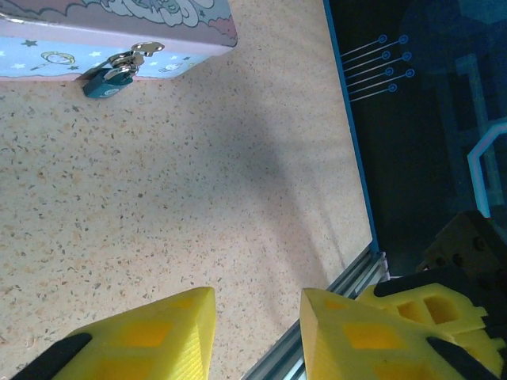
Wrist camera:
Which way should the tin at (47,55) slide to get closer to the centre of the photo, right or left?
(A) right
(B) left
(A)
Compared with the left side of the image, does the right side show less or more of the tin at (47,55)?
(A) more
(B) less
(B)
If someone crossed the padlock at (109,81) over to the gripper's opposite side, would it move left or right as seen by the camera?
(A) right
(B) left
(A)
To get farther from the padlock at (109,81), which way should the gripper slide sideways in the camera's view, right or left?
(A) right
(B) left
(A)
